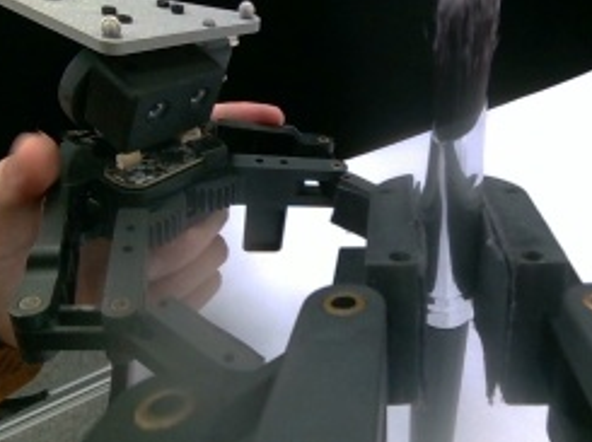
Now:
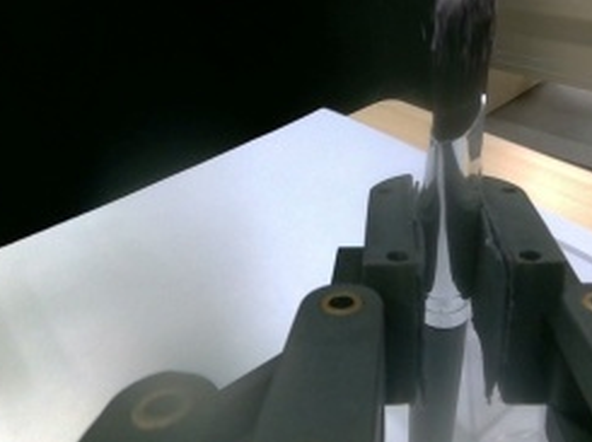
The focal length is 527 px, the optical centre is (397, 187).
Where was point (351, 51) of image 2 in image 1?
[589, 23]
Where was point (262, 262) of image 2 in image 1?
[565, 220]
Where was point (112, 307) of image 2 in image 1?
hidden
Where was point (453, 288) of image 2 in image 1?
moved
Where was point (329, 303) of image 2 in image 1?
on the gripper
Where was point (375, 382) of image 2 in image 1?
on the gripper
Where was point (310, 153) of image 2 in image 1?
out of view
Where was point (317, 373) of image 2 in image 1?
on the gripper
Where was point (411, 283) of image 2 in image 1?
on the gripper
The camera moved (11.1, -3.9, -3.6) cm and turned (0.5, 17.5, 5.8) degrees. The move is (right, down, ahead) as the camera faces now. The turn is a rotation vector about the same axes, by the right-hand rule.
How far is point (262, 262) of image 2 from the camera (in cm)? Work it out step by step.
In image 1: (565, 220)
Lens distortion: small
Corrected for the turn = (565, 220) rotated by (-0.5, -17.5, -5.8) degrees = (402, 215)
Disparity in x = 402 − 262 = 140 px
Pixels from centre = 402 − 397 = 5 px
Depth = (focal length × move right − pixels from centre × move ahead) / disparity = (527 × 11.1 − 5 × (-3.6)) / 140 = (5849.7 − (-18)) / 140 = 5867.7 / 140 = 41.9 cm
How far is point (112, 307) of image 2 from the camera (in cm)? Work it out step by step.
In image 1: hidden, so can't triangulate
Depth by eye ≈ 39.1 cm
